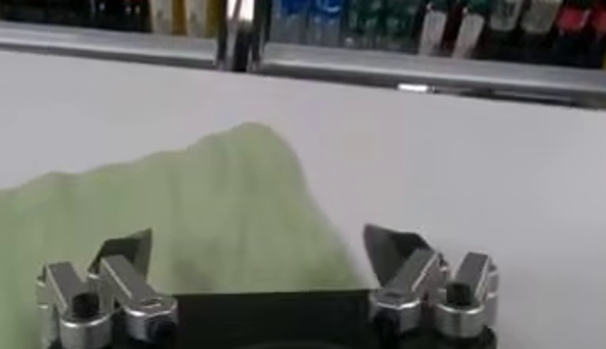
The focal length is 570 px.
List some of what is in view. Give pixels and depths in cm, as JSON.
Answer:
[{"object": "sleeve", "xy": [148, 220], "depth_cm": 24.4}]

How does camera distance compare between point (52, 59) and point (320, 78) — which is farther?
point (320, 78)

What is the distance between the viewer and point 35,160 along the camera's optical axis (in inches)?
10.43

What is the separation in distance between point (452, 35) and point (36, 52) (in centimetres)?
84.1

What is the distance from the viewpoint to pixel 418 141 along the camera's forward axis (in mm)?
309

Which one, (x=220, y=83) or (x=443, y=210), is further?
(x=220, y=83)

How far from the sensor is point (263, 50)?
112.9 cm

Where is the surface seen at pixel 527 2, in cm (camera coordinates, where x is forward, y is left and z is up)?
(113.4, -44.3, 33.9)

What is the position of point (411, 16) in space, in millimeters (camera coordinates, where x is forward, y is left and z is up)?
(1145, -216, 317)

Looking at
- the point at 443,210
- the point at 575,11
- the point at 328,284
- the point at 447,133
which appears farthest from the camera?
the point at 575,11

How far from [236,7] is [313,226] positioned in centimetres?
87.0

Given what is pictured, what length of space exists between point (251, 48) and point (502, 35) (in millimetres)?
509

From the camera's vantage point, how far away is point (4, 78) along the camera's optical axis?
311 millimetres

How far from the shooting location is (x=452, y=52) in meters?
1.187

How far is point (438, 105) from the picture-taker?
1.101 ft

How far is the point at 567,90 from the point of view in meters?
1.153

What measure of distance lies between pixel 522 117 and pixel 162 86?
0.686ft

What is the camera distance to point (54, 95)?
0.304m
